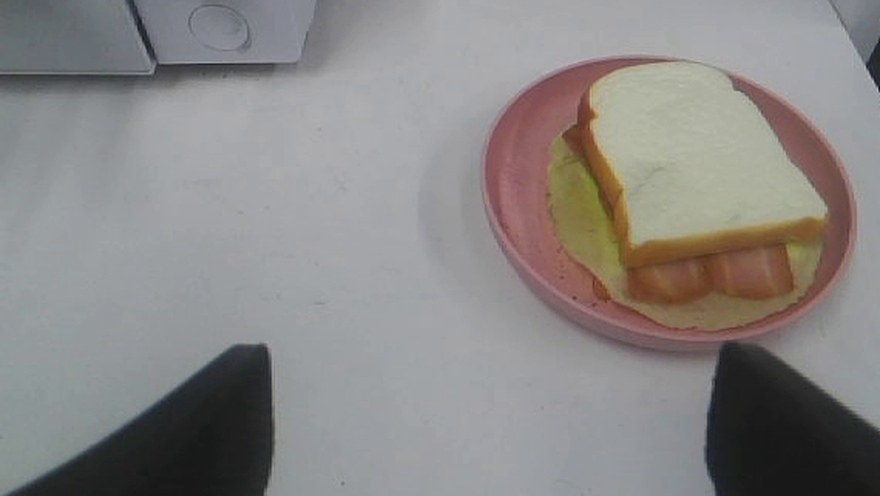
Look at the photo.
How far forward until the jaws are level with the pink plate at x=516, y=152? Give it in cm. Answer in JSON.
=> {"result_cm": 34.6}
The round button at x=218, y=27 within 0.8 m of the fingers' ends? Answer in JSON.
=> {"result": true}
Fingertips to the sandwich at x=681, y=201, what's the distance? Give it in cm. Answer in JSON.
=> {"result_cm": 29.5}
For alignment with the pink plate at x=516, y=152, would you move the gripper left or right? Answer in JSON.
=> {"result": "right"}
